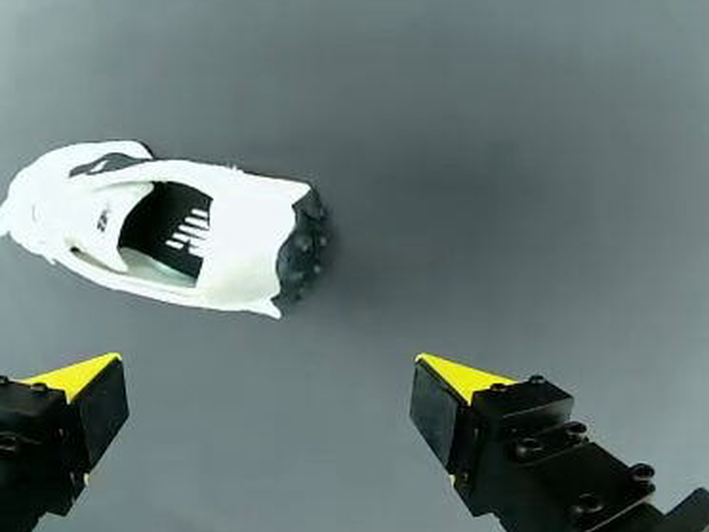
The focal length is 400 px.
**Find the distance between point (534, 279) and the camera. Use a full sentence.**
The distance between the lens and point (534, 279) is 25.5 cm.

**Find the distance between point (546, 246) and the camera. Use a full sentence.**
The distance between the lens and point (546, 246) is 25.2 cm.

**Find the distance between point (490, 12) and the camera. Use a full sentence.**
The distance between the lens and point (490, 12) is 24.5 cm.

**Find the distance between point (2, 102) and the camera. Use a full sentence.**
The distance between the lens and point (2, 102) is 32.5 cm.

